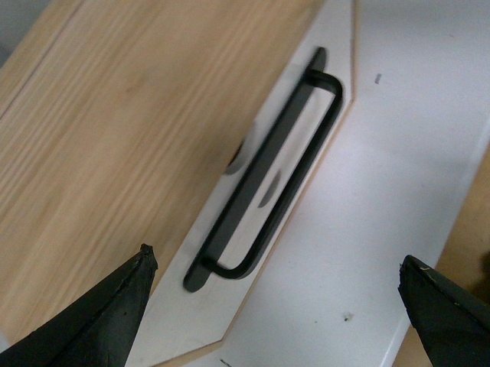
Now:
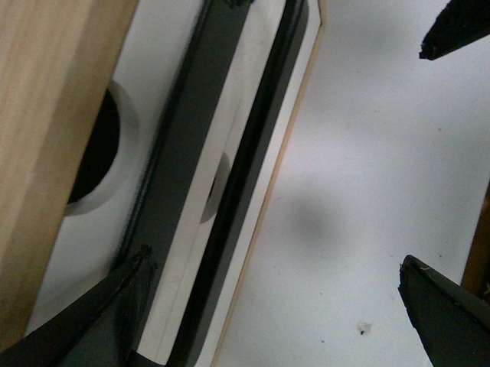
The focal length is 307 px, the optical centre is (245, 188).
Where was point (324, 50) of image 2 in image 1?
[352, 118]
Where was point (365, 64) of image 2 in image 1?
[379, 133]
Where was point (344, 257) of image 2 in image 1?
[342, 263]
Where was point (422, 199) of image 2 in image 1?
[403, 231]
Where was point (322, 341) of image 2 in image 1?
[315, 322]
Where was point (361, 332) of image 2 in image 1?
[345, 319]
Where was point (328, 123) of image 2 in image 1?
[346, 167]
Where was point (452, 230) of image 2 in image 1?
[421, 256]
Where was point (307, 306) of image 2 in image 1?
[308, 294]
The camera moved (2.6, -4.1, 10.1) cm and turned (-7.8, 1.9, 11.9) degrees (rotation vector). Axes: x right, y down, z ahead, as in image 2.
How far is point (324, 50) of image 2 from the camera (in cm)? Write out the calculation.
Same point in image 1: (352, 118)
Lens distortion: small
With the camera's turn undone = (352, 118) rotated by (7.8, -1.9, -11.9) degrees = (324, 53)
Shift in y = 53 − 50 = 3 px, too small to triangulate
Depth by eye ≈ 27.0 cm
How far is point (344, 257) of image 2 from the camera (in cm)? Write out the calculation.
Same point in image 1: (342, 263)
Lens distortion: small
With the camera's turn undone = (342, 263) rotated by (7.8, -1.9, -11.9) degrees = (338, 200)
Shift in y = 200 − 257 = -57 px
Pixels from centre = 200 − 188 = 12 px
Depth = (focal length × move down − pixels from centre × move ahead) / shift = (307 × (-4.1) − 12 × 10.1) / (-57) = (-1258.7 − 121.2) / (-57) = -1379.9 / (-57) = 24.2 cm
